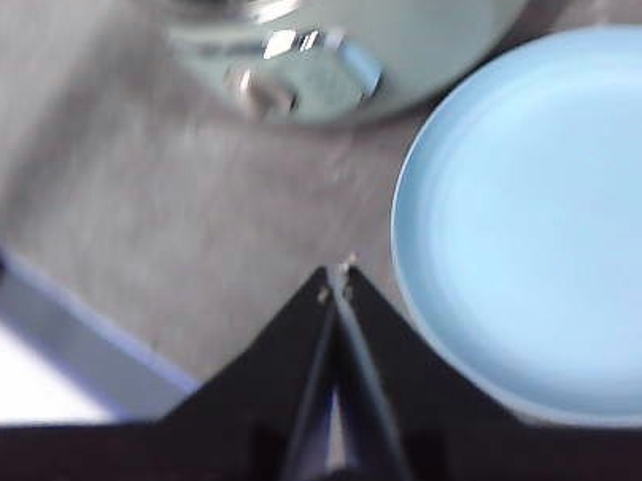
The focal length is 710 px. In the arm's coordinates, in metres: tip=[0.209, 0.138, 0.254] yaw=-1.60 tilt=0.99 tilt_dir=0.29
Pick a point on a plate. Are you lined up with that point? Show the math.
Plate: at (611, 219)
Spot straight below the gripper: (559, 465)
Offset right in the picture ≈ 0.044 m
Offset up in the picture ≈ 0.109 m
Picture right, in the arm's axes = (cos(yaw), sin(yaw)) = (cos(-1.60), sin(-1.60)) = (-0.029, -1.000)
Picture up, in the arm's axes = (-sin(yaw), cos(yaw)) = (1.000, -0.029)
Move = offset right × picture right + offset up × picture up = 0.044 × (-0.029, -1.000) + 0.109 × (1.000, -0.029) = (0.108, -0.047) m
Goal = tip + move = (0.209, 0.138) + (0.108, -0.047) = (0.317, 0.091) m
Length of the move = √(0.108² + (-0.047)²) = 0.118 m
Lined up (within 0.02 m)? 0.118 ≥ 0.02, so no
